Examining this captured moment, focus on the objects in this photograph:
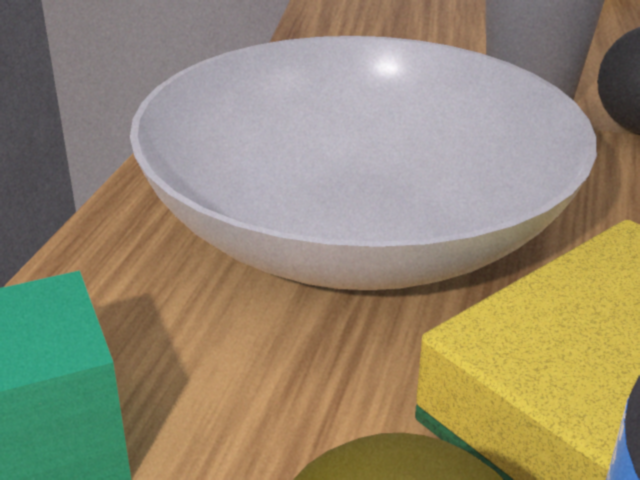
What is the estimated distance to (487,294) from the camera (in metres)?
0.36

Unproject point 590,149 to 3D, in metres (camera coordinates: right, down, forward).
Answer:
(0.106, -0.036, 0.357)

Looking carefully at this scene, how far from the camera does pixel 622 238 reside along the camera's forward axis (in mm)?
331

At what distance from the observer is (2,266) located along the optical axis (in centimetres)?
101.5

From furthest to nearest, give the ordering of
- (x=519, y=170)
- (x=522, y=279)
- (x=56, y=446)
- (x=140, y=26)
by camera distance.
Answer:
(x=140, y=26) > (x=519, y=170) > (x=522, y=279) > (x=56, y=446)

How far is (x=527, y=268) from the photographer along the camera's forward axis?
378mm

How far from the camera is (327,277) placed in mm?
319

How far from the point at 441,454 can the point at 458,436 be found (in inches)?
3.50

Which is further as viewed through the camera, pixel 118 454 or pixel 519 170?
pixel 519 170

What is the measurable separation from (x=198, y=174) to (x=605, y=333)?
0.20 meters

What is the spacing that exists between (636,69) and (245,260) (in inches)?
9.31

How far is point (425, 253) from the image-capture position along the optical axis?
0.30m

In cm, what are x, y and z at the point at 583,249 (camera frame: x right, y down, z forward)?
(9.4, 0.3, 32.4)

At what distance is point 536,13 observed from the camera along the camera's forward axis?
455 mm

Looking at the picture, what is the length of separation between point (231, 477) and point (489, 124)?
22.4cm

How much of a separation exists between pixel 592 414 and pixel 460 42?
381mm

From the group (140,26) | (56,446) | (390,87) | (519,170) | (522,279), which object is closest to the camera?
(56,446)

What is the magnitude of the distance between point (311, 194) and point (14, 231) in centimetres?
70.9

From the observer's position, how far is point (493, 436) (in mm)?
273

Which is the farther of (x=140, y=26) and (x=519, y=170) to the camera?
(x=140, y=26)

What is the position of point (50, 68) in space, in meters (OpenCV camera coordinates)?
(-0.326, -0.208, 1.100)

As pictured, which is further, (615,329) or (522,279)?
(522,279)

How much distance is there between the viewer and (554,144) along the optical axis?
39.5 centimetres
